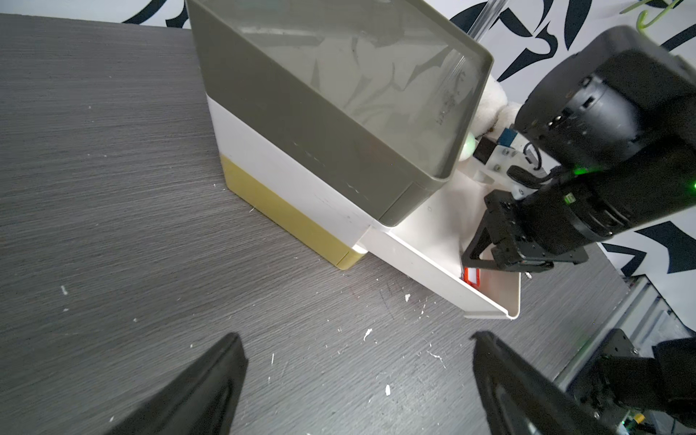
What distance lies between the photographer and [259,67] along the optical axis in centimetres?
15.1

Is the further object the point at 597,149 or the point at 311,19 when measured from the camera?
the point at 311,19

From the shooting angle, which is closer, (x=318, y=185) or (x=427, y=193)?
(x=427, y=193)

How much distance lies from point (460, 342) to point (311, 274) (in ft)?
0.748

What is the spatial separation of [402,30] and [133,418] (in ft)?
0.912

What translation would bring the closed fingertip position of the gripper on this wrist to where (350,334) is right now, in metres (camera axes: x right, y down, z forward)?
(-0.005, 0.094, 0.203)

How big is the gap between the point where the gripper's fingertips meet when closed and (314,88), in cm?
13.0

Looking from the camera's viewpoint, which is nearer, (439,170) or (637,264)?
(439,170)

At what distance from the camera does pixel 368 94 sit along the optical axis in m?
0.170

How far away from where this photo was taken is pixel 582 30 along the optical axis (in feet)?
1.840

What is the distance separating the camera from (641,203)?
0.160 metres

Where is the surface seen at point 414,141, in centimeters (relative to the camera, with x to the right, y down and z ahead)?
(4.0, -4.3, 16.5)

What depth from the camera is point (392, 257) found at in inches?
9.67

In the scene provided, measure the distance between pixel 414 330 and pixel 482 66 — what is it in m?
0.305

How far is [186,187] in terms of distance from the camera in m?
0.306

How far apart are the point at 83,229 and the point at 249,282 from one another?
17.5 cm

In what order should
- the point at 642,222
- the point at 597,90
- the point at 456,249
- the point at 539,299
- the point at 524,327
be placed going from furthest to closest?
1. the point at 539,299
2. the point at 524,327
3. the point at 456,249
4. the point at 642,222
5. the point at 597,90

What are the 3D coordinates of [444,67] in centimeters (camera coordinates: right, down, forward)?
(8.2, -12.1, 22.2)

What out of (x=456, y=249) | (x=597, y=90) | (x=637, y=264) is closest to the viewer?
(x=597, y=90)

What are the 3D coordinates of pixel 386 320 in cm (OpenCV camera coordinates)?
(4.2, 13.7, 32.1)

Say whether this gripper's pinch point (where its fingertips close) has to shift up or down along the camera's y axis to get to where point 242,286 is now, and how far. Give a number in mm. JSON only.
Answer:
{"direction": "down", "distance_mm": 33}

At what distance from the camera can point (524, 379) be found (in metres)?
0.069

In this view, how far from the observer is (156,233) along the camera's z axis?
0.901 feet

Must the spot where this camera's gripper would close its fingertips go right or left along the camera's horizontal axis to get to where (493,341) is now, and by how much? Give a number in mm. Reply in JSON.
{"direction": "right", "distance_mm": 48}

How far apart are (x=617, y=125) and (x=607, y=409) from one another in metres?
0.456

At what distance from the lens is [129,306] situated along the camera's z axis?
0.241 meters

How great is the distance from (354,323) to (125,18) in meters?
0.557
